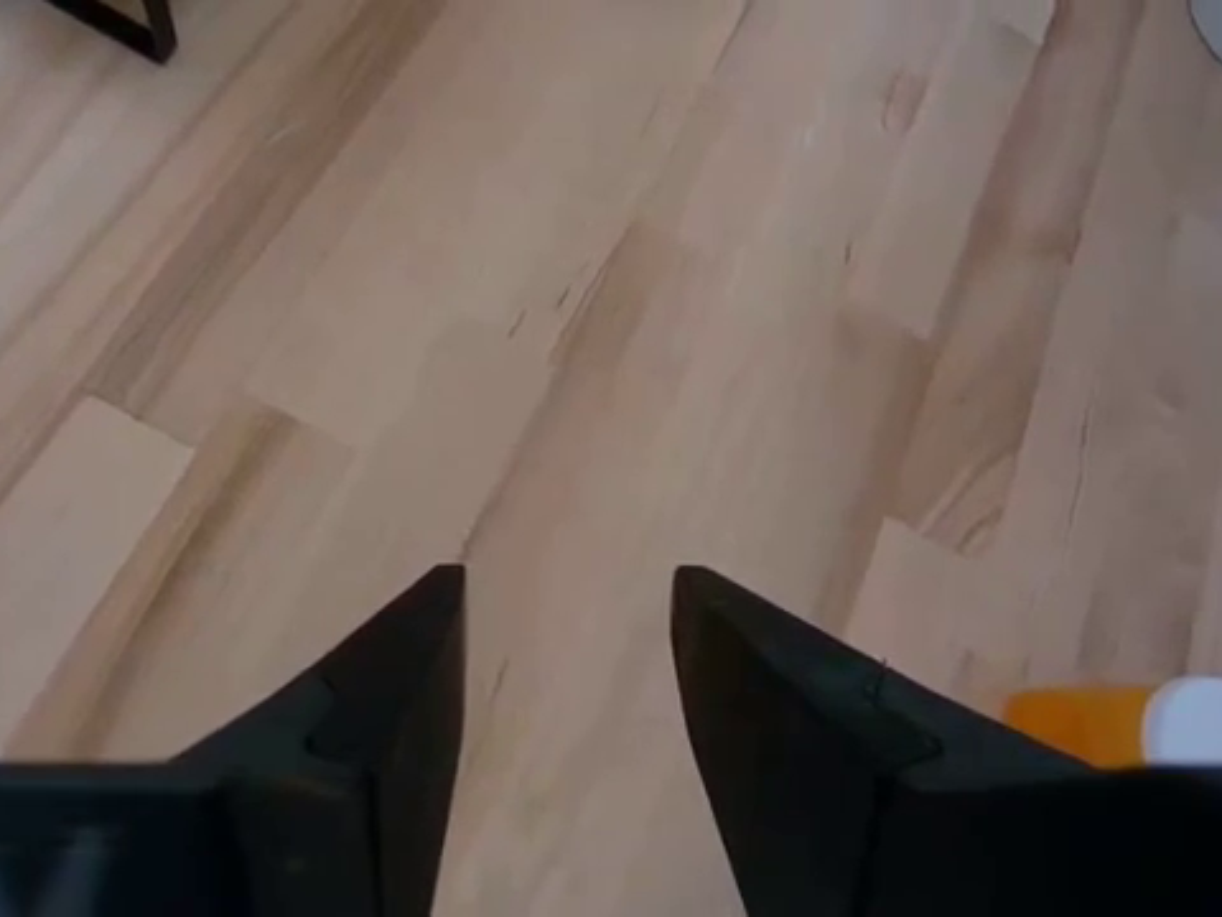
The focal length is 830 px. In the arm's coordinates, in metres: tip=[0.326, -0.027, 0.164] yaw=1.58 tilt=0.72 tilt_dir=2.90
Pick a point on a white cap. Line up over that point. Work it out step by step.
White cap: pixel (1207, 724)
Going straight down, the gripper lands at: (424, 698)
Offset right in the image ≈ 0.230 m
Offset up in the image ≈ -0.009 m
Image right, in the arm's axes = (cos(yaw), sin(yaw)) = (cos(1.58), sin(1.58)) = (-0.009, 1.000)
Image up, in the arm's axes = (-sin(yaw), cos(yaw)) = (-1.000, -0.009)
Move = offset right × image right + offset up × image up = 0.230 × (-0.009, 1.000) + (-0.009) × (-1.000, -0.009) = (0.007, 0.230) m
Target = tip + move = (0.326, -0.027) + (0.007, 0.230) = (0.333, 0.203) m
Distance to move = √(0.007² + 0.230²) = 0.230 m
Lined up to begin with (within 0.02 m)? 0.230 ≥ 0.02, so no
